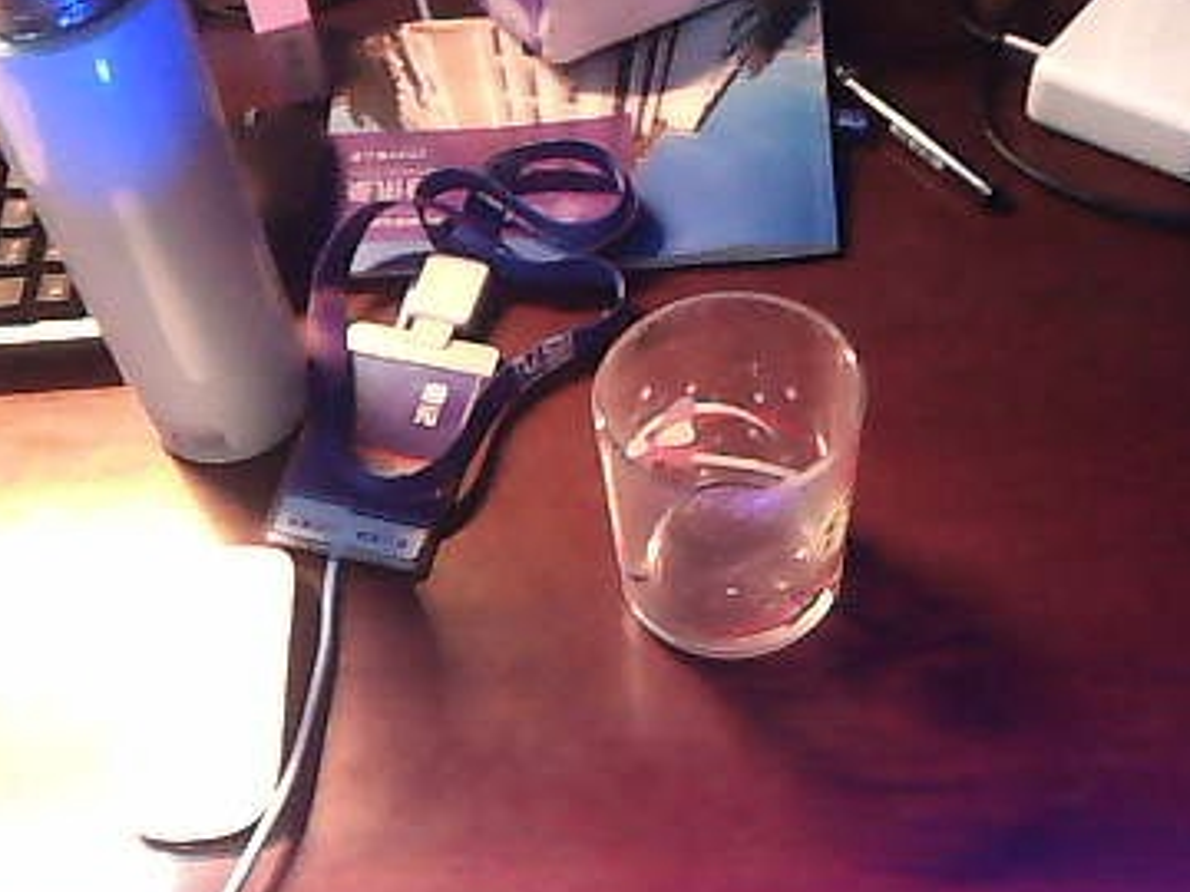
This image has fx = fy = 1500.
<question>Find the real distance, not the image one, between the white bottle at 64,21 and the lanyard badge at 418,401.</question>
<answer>185 millimetres</answer>
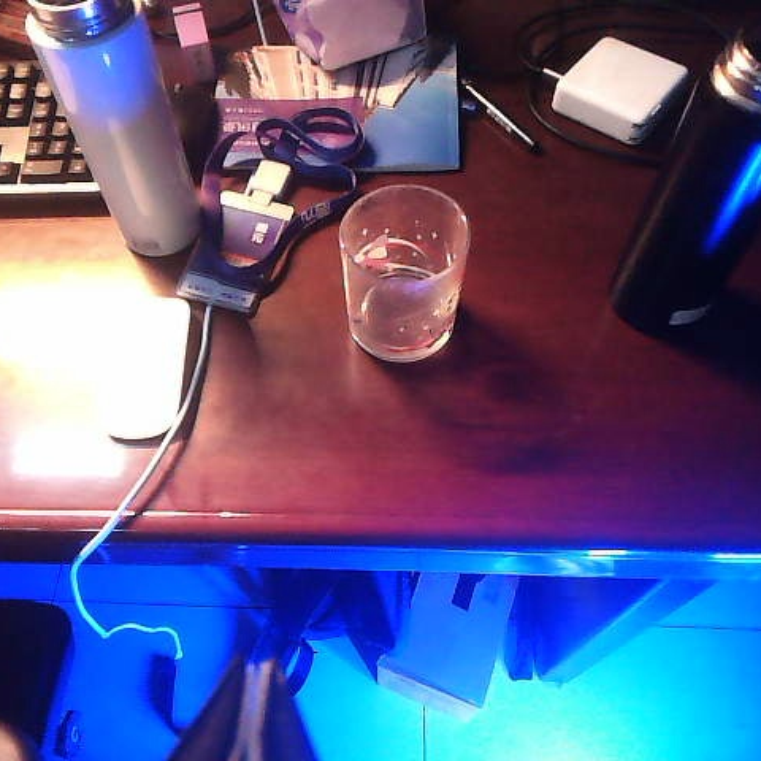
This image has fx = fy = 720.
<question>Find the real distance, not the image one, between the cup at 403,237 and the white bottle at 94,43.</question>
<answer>215 millimetres</answer>
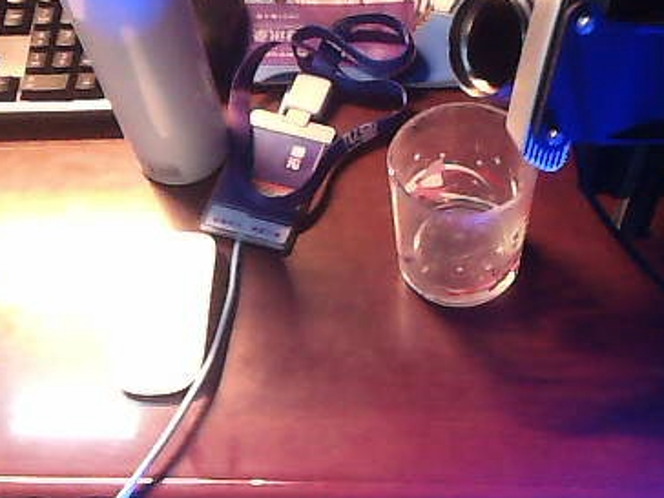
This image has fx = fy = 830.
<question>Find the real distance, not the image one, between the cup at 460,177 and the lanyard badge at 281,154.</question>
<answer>137 millimetres</answer>
